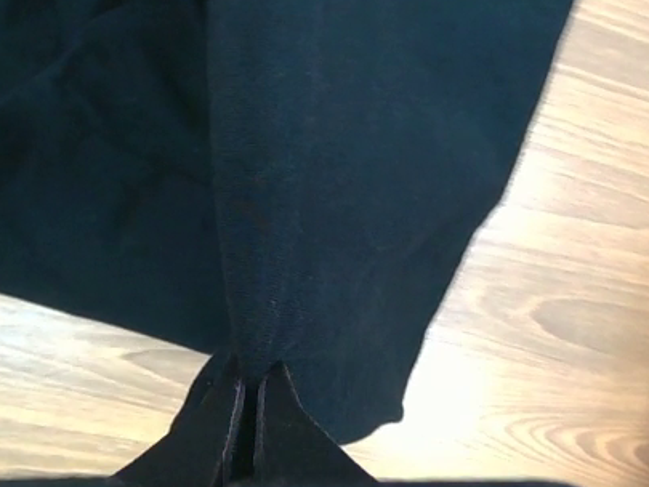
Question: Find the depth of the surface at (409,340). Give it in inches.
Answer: 13.2 in

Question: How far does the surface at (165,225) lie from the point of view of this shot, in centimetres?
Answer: 29.6 cm

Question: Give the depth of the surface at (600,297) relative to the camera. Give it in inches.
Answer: 14.2 in

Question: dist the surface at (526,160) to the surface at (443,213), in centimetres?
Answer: 5.7 cm

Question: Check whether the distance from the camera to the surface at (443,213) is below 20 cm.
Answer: nope

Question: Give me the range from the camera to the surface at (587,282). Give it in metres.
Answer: 0.358 m

